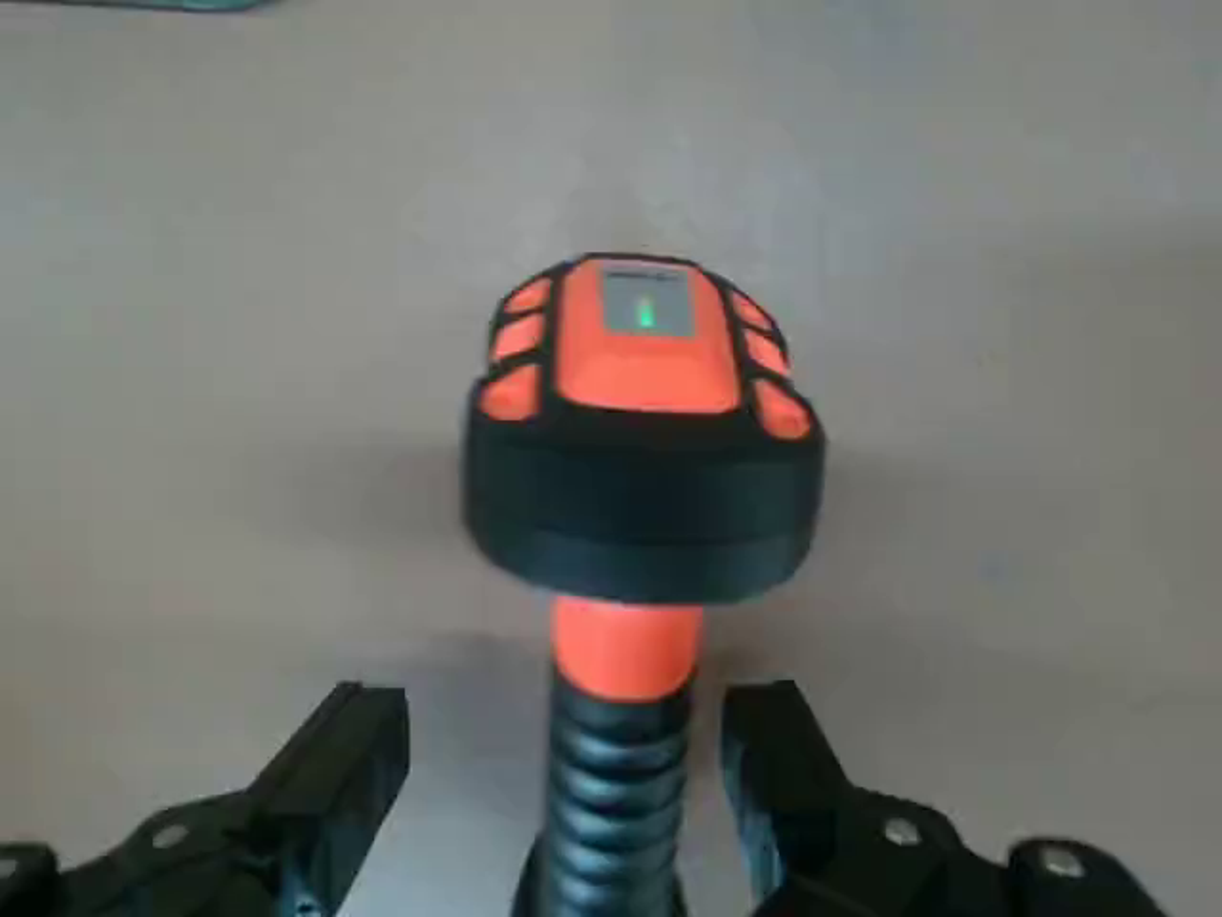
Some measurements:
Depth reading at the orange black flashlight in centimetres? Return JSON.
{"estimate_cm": 12}

